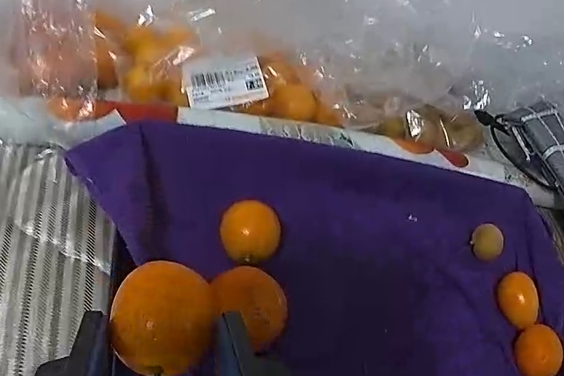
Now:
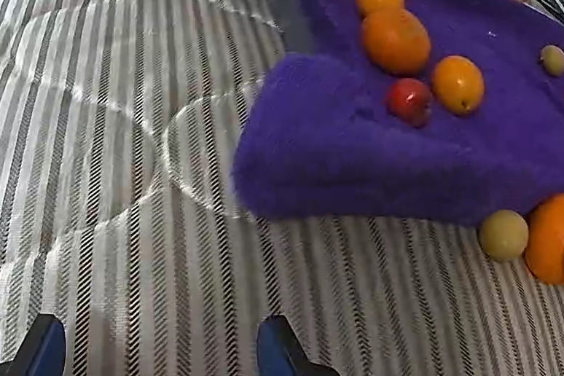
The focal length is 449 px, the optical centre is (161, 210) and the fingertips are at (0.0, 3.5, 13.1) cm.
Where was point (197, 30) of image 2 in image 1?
[25, 294]
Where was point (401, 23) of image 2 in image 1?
[254, 290]
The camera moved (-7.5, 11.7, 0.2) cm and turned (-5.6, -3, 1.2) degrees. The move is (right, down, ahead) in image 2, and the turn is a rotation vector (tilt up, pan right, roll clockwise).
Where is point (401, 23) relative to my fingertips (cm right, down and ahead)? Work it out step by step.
Same point in image 1: (254, 290)
Lens distortion: too large to triangulate
Depth by eye ≈ 19.3 cm
Right of the camera ≈ 12.4 cm
Down from the camera ≈ -9.6 cm
Offset = (right, down, depth) − fingertips = (12.4, -9.6, 19.3) − (0.0, 3.5, 13.1) = (12.4, -13.1, 6.2) cm
Between the fingers? no
